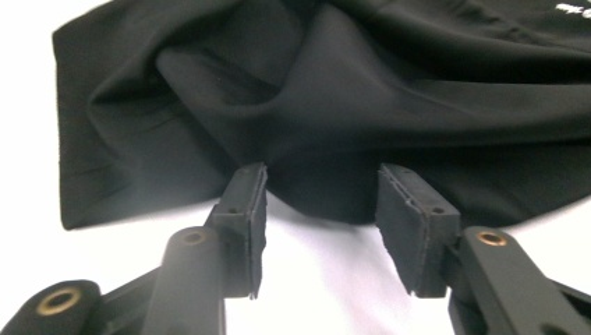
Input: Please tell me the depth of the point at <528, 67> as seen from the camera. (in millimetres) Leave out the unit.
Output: 133
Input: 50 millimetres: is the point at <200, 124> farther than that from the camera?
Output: Yes.
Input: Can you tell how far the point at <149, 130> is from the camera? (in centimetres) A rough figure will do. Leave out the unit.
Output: 13
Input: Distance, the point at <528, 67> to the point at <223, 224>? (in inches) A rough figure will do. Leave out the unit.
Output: 6
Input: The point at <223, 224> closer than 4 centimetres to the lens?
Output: No.
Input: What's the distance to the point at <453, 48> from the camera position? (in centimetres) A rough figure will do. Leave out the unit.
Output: 13
